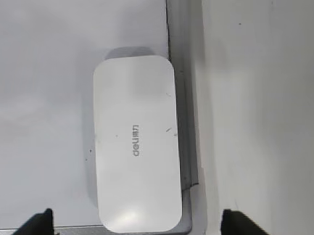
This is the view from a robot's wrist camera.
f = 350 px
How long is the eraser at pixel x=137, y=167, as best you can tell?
approximately 13.7 centimetres
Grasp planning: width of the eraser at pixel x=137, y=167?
approximately 6.2 centimetres
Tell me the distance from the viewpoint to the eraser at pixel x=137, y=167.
approximately 26.4 centimetres
